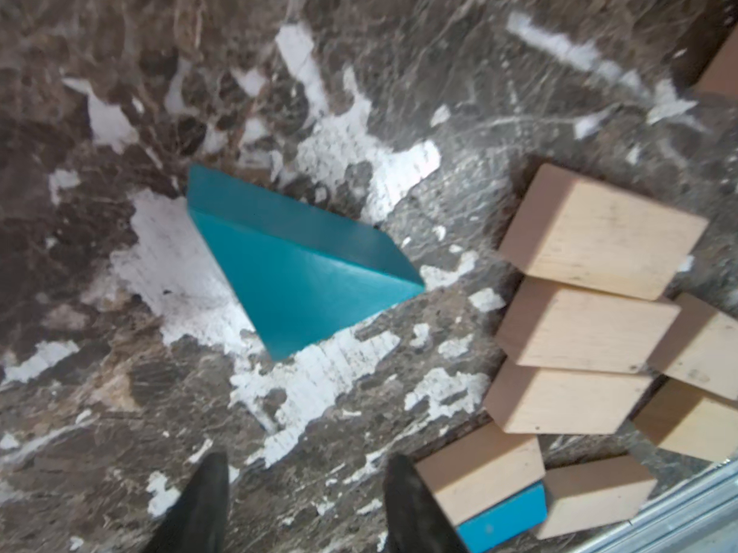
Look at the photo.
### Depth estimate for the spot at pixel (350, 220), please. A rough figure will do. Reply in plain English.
In camera coordinates, the spot at pixel (350, 220) has a depth of 4 inches.

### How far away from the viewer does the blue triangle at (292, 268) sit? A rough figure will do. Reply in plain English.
The blue triangle at (292, 268) lies at roughly 3 inches from the camera.

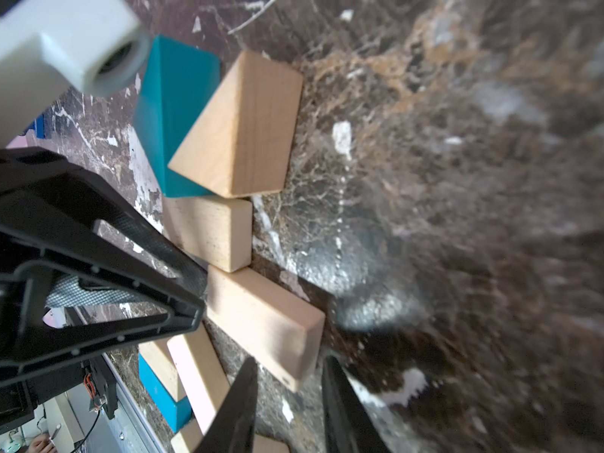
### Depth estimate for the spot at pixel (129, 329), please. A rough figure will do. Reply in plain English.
In camera coordinates, the spot at pixel (129, 329) has a depth of 4 inches.

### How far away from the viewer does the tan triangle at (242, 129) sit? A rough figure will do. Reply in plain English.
The tan triangle at (242, 129) lies at roughly 3 inches from the camera.

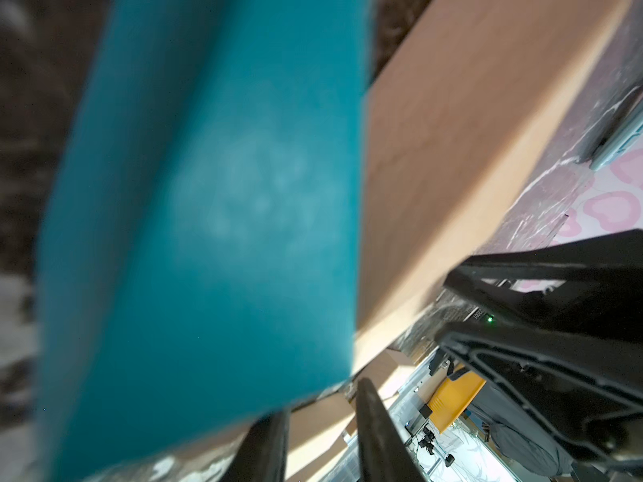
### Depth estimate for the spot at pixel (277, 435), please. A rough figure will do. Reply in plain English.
In camera coordinates, the spot at pixel (277, 435) has a depth of 3 inches.

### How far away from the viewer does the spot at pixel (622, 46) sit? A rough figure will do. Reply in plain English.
The spot at pixel (622, 46) lies at roughly 6 inches from the camera.

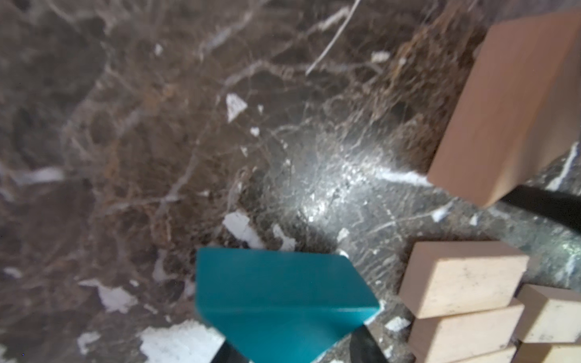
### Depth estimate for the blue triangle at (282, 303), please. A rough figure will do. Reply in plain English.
In camera coordinates, the blue triangle at (282, 303) has a depth of 3 inches.

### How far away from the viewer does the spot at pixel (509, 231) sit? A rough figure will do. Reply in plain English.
The spot at pixel (509, 231) lies at roughly 5 inches from the camera.

